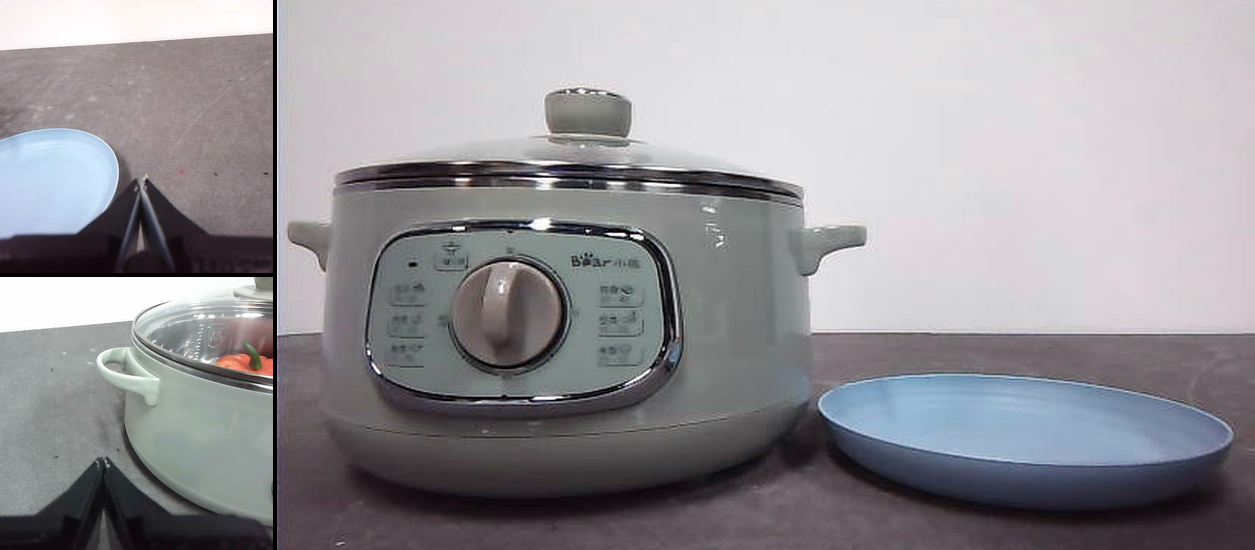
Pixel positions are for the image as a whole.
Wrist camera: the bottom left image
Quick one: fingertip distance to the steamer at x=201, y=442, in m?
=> 0.090 meters
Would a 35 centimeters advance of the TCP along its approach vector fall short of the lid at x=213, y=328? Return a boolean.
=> false
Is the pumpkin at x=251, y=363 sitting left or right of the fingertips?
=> right
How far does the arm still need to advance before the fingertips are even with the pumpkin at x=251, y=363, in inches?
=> 5.0 inches
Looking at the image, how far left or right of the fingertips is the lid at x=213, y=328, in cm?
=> 13.7 centimeters right
